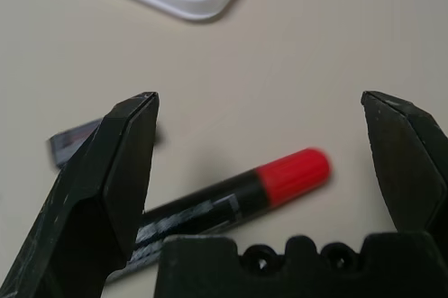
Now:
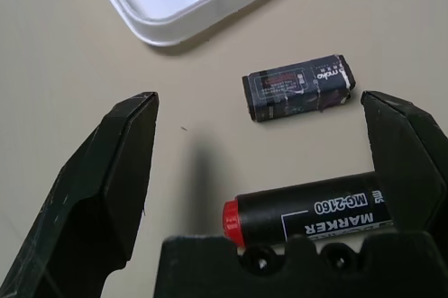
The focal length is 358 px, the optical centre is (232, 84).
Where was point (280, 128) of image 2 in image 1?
hidden
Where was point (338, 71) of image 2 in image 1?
hidden
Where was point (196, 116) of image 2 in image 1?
[11, 183]
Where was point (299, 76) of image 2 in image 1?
hidden
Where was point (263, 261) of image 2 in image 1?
on the gripper
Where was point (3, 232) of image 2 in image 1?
out of view
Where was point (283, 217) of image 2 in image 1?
hidden
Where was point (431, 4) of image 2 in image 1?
[223, 50]
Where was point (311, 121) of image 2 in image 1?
hidden
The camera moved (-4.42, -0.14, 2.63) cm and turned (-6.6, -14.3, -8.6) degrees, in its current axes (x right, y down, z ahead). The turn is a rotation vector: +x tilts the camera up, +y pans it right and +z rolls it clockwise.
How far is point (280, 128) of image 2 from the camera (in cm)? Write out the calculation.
Same point in image 1: hidden, so can't triangulate
Estimated depth: about 14.6 cm
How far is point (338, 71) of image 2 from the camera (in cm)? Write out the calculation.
Same point in image 1: hidden, so can't triangulate
Estimated depth: about 13.8 cm
